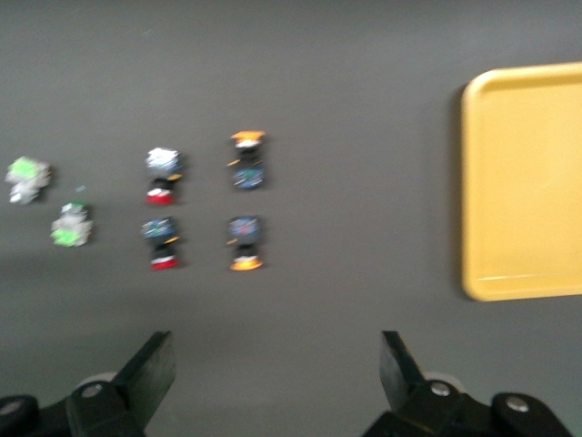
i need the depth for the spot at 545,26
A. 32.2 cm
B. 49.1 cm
B
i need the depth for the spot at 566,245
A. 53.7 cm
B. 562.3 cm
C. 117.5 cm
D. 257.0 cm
A
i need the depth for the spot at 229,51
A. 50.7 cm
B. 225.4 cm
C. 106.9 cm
A
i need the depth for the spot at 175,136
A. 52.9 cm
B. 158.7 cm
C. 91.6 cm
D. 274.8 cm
A
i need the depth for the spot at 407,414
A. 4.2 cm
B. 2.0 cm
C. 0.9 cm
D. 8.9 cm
D
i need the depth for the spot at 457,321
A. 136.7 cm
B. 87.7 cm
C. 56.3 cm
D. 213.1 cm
C
